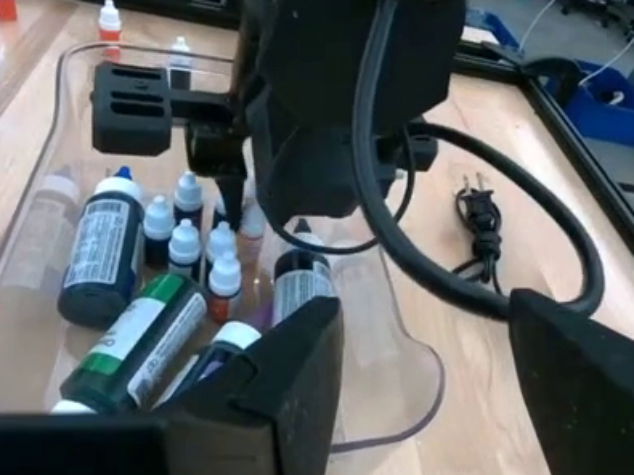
If you counted objects on each side of the photo's vertical midline, which side's count, right or left, would include the white dropper cap at (x=185, y=246)?
[A] left
[B] right
Answer: A
Should a stitched panorama frame go on the left or right edge to reveal more space on the dark food coloring bottle at (x=113, y=379)'s side of the gripper?
[A] right
[B] left
Answer: B
If you read the photo like a line of English text, does the white dropper cap at (x=185, y=246) come after or before the middle?
[A] after
[B] before
Answer: B
